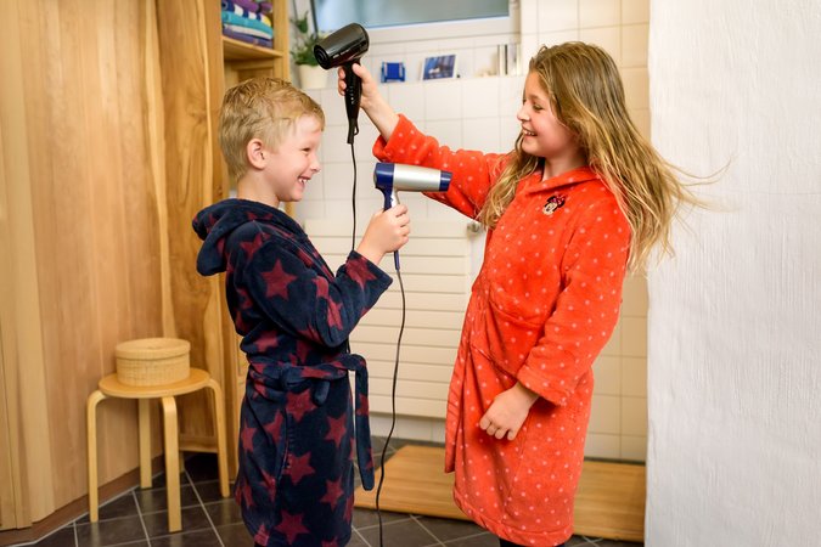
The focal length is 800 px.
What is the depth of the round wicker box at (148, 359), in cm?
254.7
